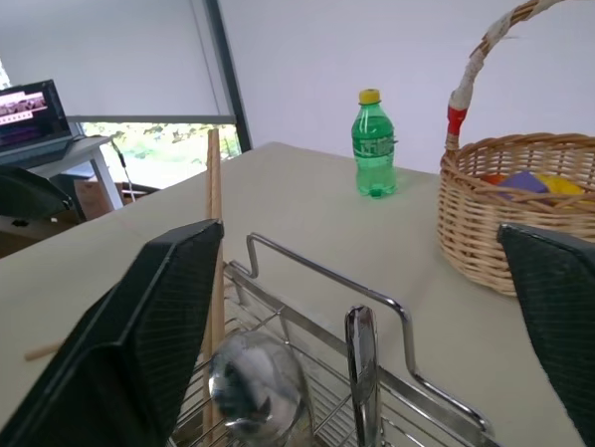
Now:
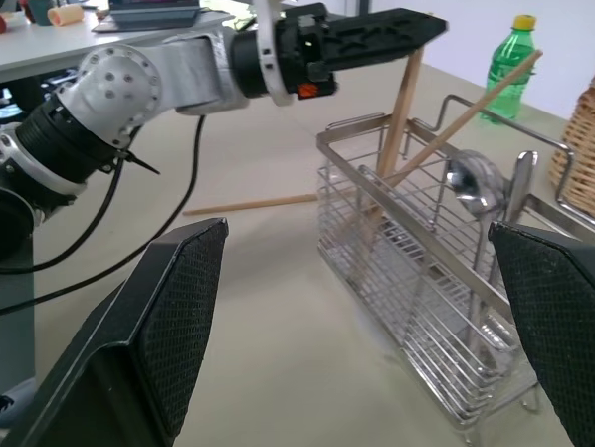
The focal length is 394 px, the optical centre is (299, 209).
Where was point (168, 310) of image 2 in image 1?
on the gripper
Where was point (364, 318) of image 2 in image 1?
out of view
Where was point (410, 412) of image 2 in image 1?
out of view
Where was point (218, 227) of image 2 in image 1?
on the gripper
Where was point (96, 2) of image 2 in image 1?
out of view
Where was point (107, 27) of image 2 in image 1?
out of view
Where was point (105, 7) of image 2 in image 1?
out of view
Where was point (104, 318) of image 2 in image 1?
on the gripper
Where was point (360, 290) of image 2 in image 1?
out of view
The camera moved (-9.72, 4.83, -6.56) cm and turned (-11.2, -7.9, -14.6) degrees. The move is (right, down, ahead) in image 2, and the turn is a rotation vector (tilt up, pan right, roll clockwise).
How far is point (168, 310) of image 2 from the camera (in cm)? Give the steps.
Same point in image 1: it moves with the camera, so can't triangulate
Depth: about 6.7 cm
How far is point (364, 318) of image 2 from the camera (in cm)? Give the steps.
Same point in image 1: out of view, so can't triangulate
Depth: about 33.2 cm
